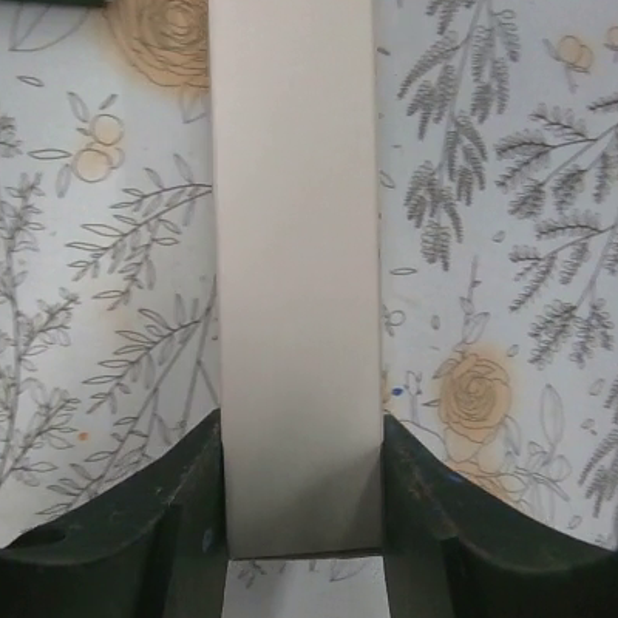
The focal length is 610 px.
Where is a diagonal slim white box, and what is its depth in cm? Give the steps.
Pixel: (289, 37)
Opposite edges: (218, 267), (377, 264)
Apparent size = √((377 - 218)² + (267 - 264)²) = 159 px
Real size ≈ 3.1 cm
Distance from the camera = focal length · real size / apparent size = 610 · 3.1 / 159 = 11.9 cm
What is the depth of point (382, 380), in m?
0.12
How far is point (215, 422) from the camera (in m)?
0.13
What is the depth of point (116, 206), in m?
0.16
